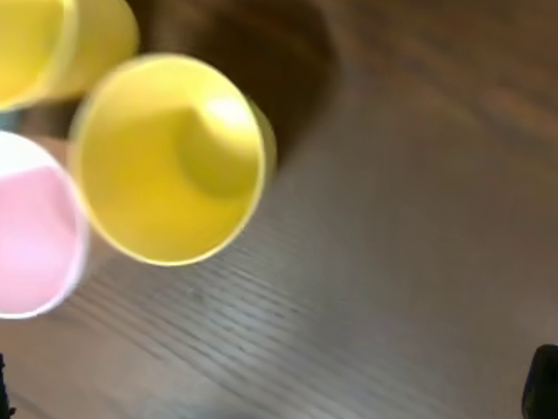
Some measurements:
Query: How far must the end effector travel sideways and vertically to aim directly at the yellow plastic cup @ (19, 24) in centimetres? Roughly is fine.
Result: 11 to the left and 3 up
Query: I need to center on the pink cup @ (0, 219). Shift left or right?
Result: left
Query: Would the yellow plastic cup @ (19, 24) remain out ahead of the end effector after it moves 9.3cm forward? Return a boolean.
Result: true
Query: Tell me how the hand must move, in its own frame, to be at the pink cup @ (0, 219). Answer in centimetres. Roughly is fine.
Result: 12 to the left, 6 down and 15 forward
